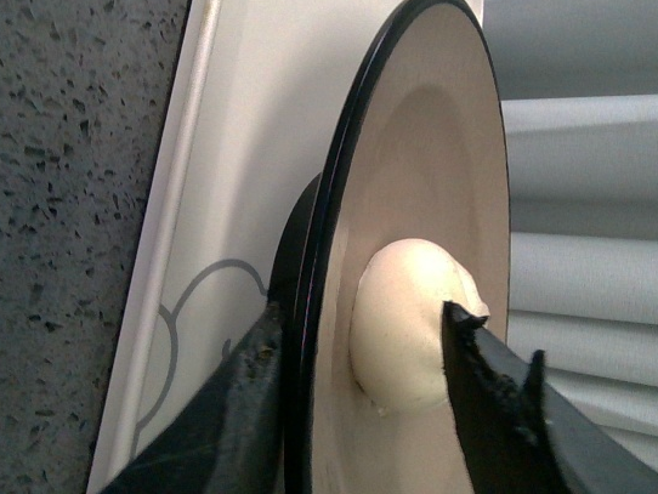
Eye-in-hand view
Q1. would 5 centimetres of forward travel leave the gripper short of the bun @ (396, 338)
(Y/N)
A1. N

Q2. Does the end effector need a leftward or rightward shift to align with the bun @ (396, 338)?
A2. It's right for the bun @ (396, 338).

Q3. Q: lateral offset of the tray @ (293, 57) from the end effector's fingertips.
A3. Roughly 1.7 centimetres to the left for the tray @ (293, 57).

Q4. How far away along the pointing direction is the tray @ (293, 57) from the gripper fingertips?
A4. Still 9.5 centimetres.

